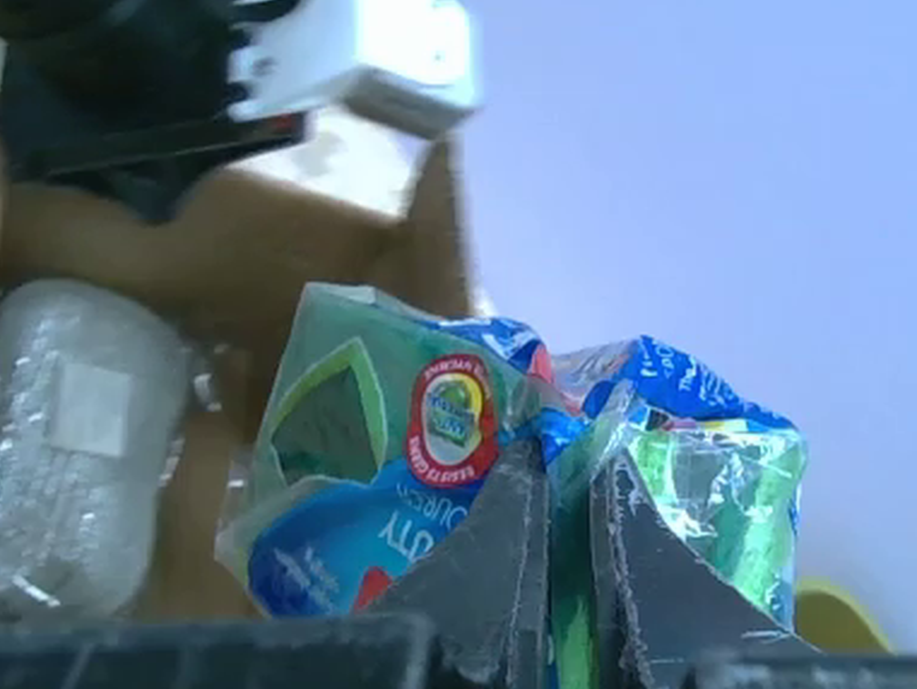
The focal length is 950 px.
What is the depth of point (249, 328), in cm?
50.1
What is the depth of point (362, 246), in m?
0.448
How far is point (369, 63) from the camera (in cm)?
27.7
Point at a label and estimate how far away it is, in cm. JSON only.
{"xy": [451, 430], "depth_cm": 15.5}
